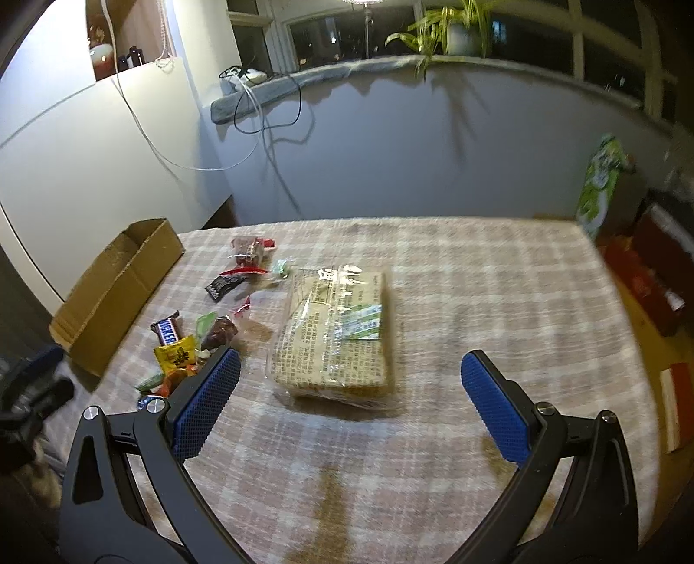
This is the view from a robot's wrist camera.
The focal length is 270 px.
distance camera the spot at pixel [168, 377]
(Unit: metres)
0.185
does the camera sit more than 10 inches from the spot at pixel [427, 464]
no
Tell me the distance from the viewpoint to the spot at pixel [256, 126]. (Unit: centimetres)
64.1
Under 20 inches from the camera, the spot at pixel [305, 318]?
yes
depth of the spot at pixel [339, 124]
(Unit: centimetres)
61.1
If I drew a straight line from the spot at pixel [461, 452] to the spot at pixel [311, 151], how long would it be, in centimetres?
72.8
